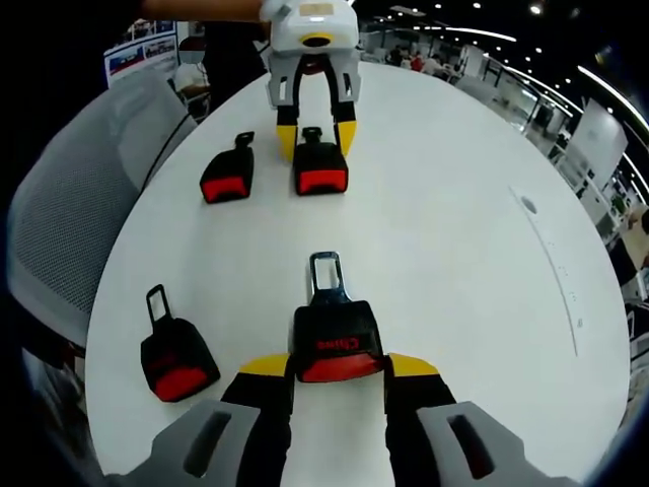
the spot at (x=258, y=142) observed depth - 10.7 in.
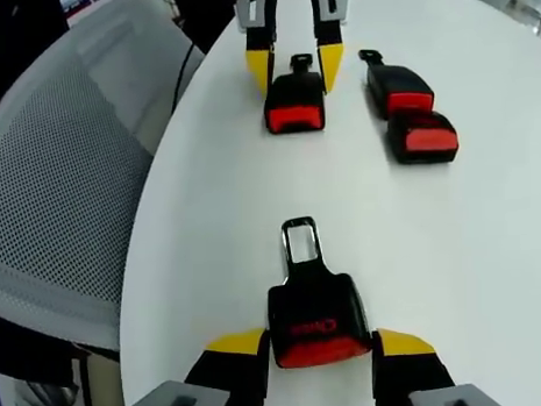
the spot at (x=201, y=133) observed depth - 9.8 in.
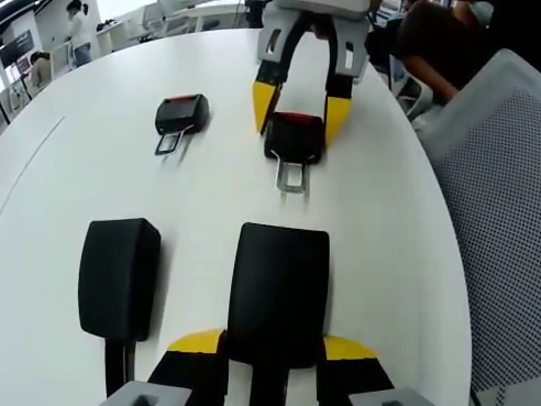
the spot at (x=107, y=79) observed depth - 13.7 in.
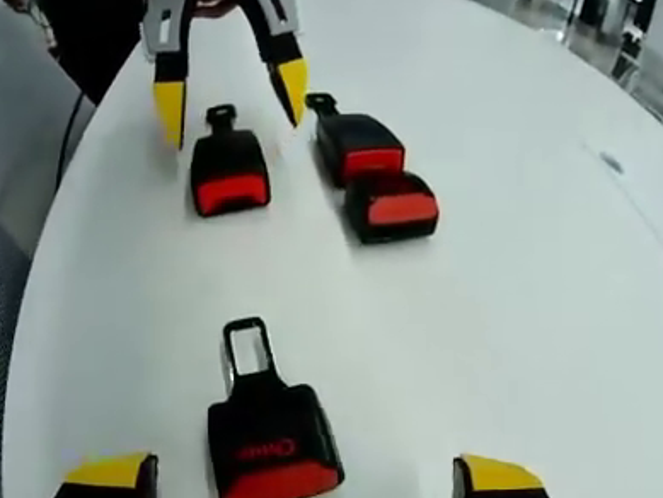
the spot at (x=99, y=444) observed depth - 5.2 in.
